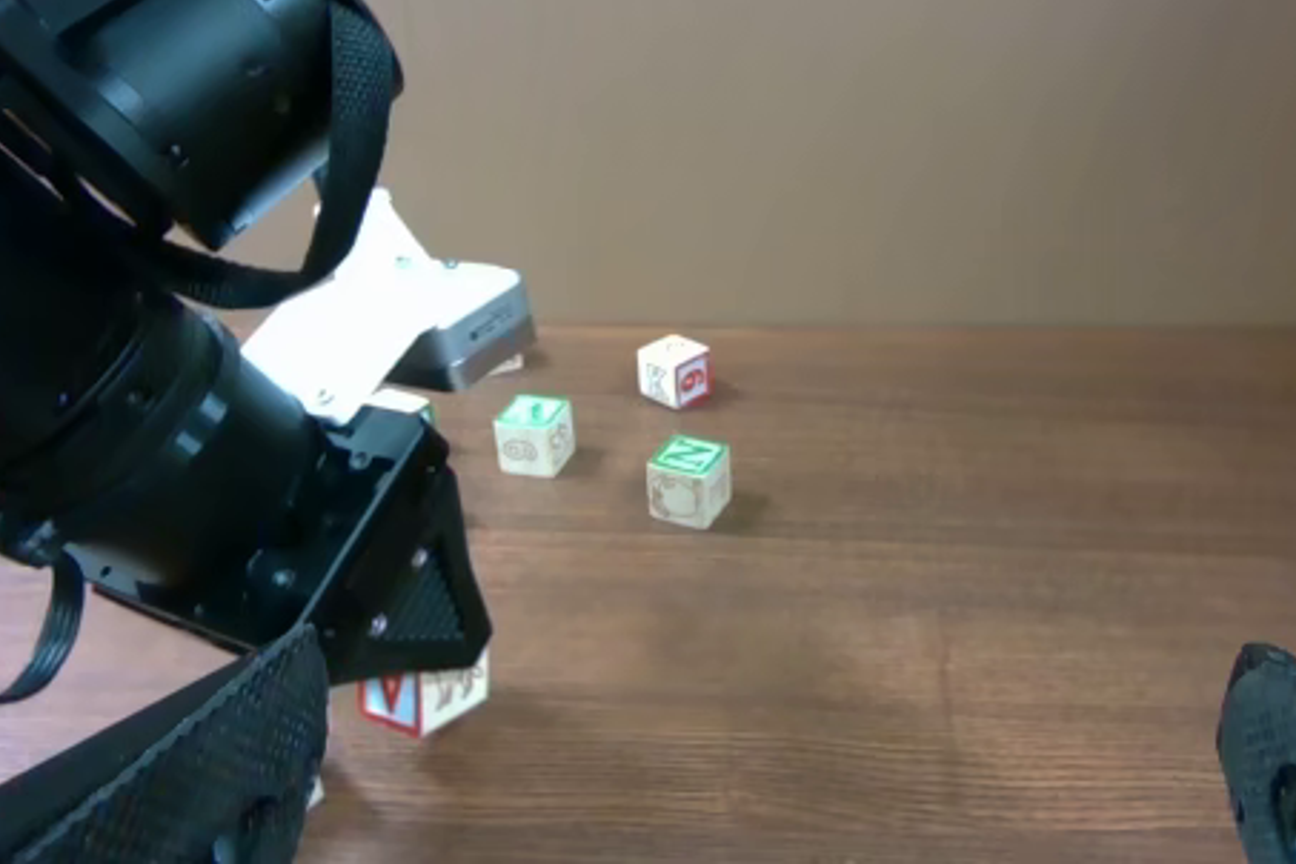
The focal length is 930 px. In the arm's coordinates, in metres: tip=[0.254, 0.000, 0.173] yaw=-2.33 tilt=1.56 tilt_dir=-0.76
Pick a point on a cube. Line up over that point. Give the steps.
Cube: pixel (690, 464)
Where the gripper would land: below the image
Offset right in the image ≈ -0.040 m
Offset up in the image ≈ 0.289 m
Image right, in the arm's axes = (cos(yaw), sin(yaw)) = (cos(-2.33), sin(-2.33)) = (-0.688, -0.725)
Image up, in the arm's axes = (-sin(yaw), cos(yaw)) = (0.725, -0.688)
Move = offset right × image right + offset up × image up = -0.040 × (-0.688, -0.725) + 0.289 × (0.725, -0.688) = (0.237, -0.170) m
Target = tip + move = (0.254, 0.000) + (0.237, -0.170) = (0.491, -0.170) m
Distance to move = √(0.237² + (-0.170)²) = 0.292 m
Already lined up (within 0.02 m)? 0.292 ≥ 0.02, so no
